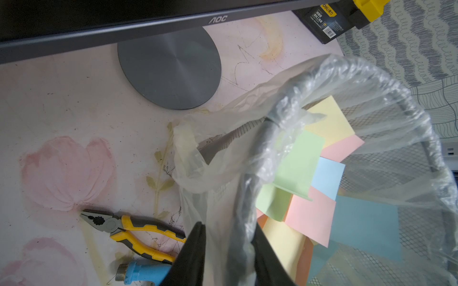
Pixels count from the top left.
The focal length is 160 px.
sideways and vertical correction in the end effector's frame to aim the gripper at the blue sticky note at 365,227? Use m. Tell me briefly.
You'd move 0.166 m to the right and 0.086 m down.

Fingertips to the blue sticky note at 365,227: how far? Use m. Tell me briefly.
approx 0.198 m

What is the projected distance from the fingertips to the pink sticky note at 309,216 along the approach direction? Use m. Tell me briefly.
The pink sticky note at 309,216 is 0.062 m ahead.

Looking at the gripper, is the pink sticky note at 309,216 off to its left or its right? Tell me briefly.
Right, as far as I can tell.

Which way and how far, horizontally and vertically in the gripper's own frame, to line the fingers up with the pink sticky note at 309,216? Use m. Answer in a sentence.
It's 0.093 m to the right and 0.064 m down in the gripper's frame.

